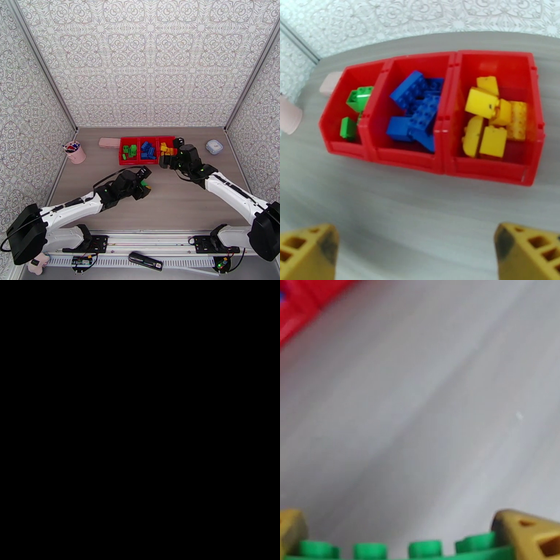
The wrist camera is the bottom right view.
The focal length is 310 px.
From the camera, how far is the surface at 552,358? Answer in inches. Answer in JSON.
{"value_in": 10.1}
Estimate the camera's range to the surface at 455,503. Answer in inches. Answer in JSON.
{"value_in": 8.6}
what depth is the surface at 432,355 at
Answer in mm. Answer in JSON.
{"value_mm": 256}
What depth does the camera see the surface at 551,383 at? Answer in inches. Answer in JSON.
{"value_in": 9.8}
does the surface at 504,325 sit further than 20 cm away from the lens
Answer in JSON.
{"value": true}
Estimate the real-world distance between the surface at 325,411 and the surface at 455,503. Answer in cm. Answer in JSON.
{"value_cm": 12.4}
